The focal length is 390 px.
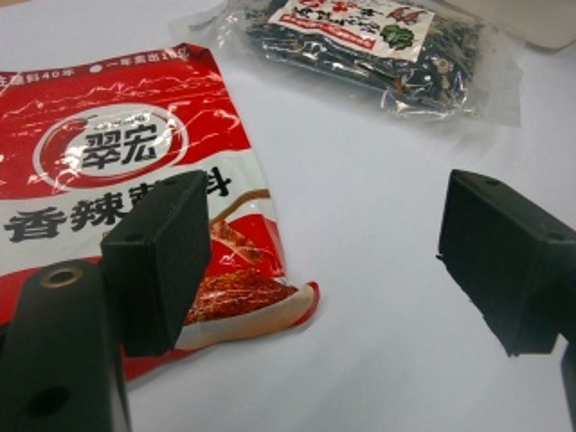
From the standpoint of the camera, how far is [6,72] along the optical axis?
0.253 metres

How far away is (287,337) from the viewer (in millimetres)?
177

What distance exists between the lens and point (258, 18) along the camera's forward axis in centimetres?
31.5

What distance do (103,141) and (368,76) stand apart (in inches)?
7.21

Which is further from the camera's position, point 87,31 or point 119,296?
point 87,31

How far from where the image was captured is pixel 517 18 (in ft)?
1.180

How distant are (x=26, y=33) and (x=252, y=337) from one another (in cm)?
31.5

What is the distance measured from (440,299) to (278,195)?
105 millimetres

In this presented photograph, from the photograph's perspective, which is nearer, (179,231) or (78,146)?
(179,231)

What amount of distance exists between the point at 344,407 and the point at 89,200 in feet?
0.537

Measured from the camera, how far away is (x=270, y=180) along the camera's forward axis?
23.6 centimetres

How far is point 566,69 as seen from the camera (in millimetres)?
351

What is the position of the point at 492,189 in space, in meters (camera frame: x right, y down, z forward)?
(0.050, -0.006, 0.093)

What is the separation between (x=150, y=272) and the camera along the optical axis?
0.076 meters

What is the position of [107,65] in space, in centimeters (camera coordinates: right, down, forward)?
(-12.1, -10.1, 26.6)

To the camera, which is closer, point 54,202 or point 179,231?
point 179,231

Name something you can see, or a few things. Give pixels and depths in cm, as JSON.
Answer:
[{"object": "red seasoning pouch", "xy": [101, 180], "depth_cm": 22.4}]

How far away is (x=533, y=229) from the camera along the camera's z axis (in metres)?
0.075
